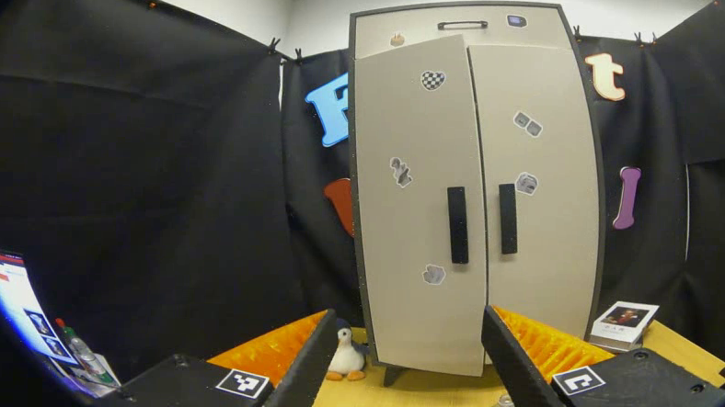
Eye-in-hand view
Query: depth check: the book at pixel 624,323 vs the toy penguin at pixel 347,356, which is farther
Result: the toy penguin
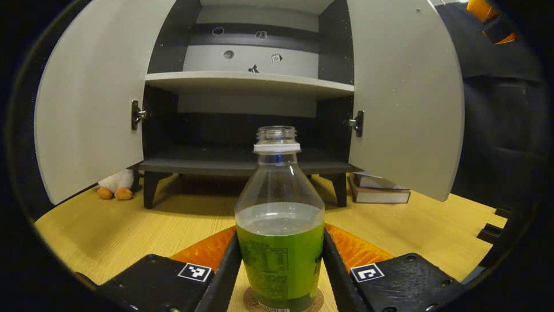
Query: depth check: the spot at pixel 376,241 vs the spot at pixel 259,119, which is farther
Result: the spot at pixel 259,119
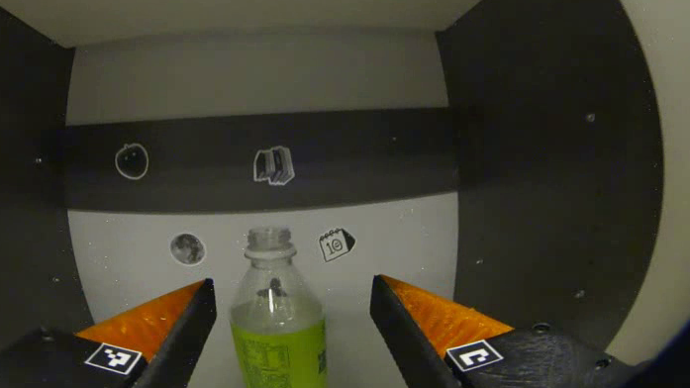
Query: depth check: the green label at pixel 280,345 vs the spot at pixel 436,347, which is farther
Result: the green label at pixel 280,345
